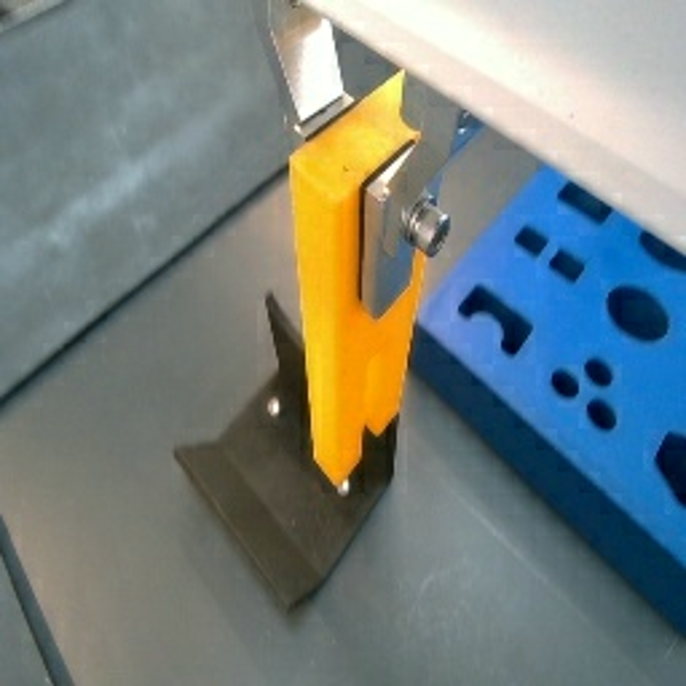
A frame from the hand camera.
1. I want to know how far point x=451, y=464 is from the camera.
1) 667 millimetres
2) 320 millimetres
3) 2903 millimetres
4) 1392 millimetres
2) 320 millimetres
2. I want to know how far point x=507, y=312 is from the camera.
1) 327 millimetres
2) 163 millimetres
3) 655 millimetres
1) 327 millimetres
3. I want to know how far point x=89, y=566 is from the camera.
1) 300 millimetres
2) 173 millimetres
1) 300 millimetres
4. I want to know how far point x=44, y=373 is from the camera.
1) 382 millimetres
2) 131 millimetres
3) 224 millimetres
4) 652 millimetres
1) 382 millimetres
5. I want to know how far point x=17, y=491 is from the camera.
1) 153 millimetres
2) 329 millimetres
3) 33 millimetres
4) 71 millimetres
2) 329 millimetres
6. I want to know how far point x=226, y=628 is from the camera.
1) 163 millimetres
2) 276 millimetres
2) 276 millimetres
